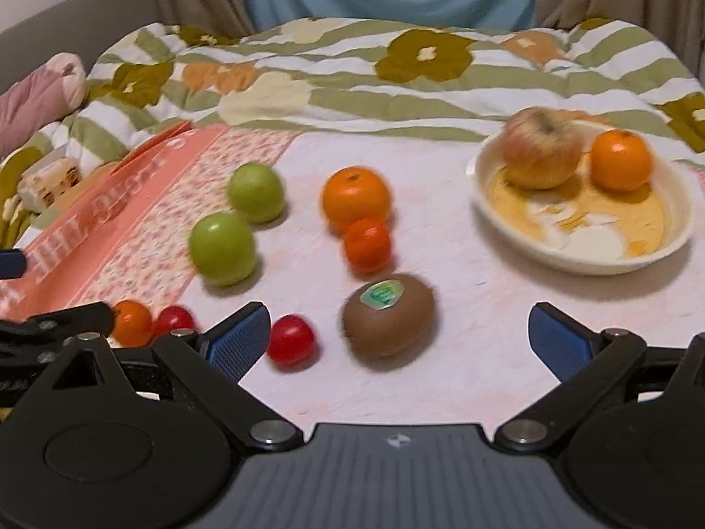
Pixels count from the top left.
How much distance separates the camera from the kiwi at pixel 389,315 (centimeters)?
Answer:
I'd estimate 24.0 centimeters.
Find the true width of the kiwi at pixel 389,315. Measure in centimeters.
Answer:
I'd put it at 5.8 centimeters.
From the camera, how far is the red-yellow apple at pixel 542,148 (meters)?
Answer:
It's 0.323 meters away.
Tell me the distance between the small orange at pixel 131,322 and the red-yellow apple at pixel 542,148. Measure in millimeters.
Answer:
335 millimeters or so.
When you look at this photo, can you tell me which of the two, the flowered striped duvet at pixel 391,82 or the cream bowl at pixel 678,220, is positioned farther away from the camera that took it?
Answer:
The more distant is the flowered striped duvet.
